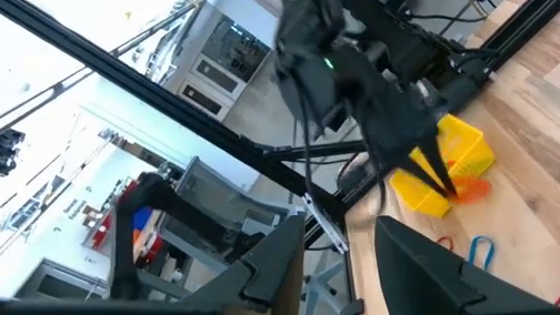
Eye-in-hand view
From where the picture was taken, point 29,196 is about 178.1 inches away.
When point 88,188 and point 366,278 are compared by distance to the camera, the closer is point 366,278.
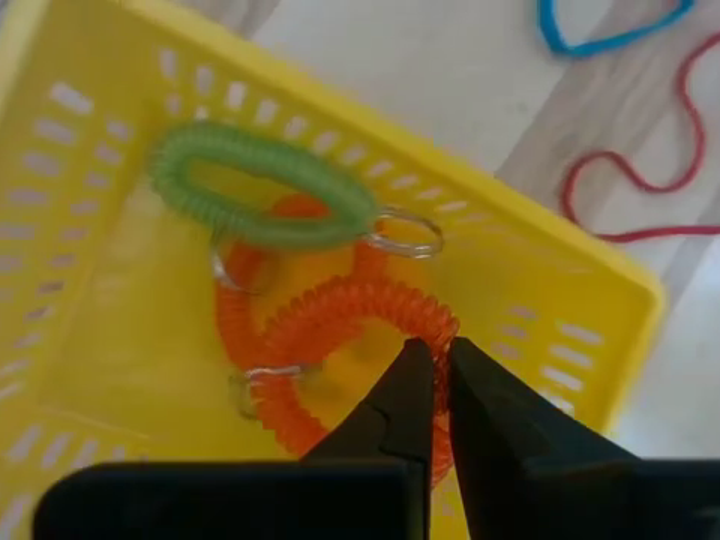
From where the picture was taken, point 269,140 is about 4.6 inches away.
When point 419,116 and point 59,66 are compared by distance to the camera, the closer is point 59,66.
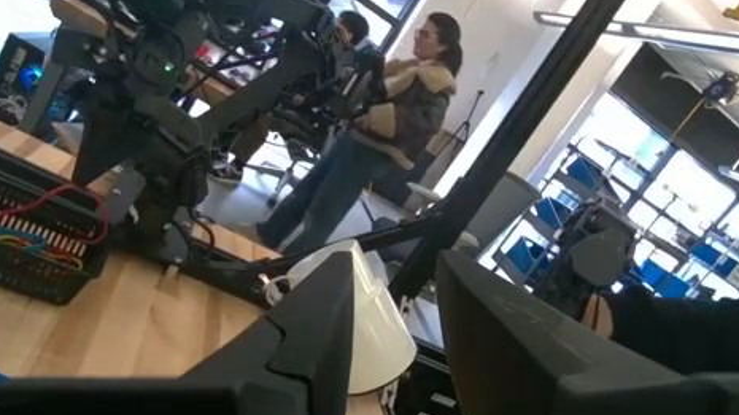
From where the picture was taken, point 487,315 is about 3.1 inches away.
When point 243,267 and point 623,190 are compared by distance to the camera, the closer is point 243,267.
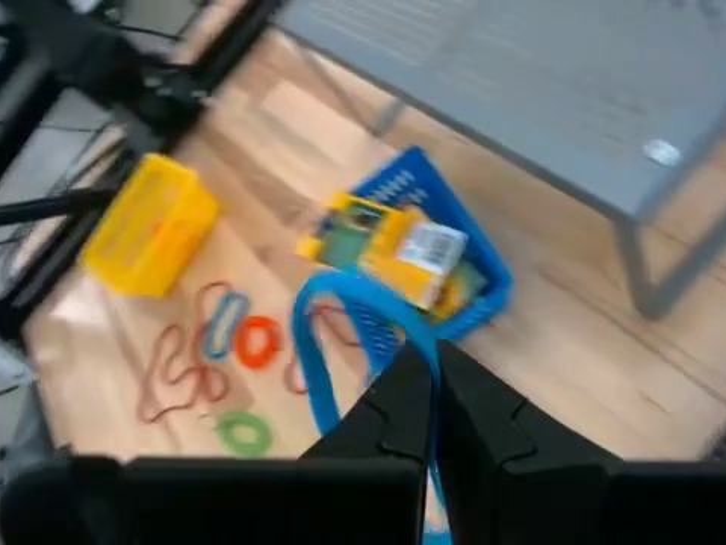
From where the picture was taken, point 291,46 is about 25.4 inches away.
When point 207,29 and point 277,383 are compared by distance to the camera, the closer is point 277,383.
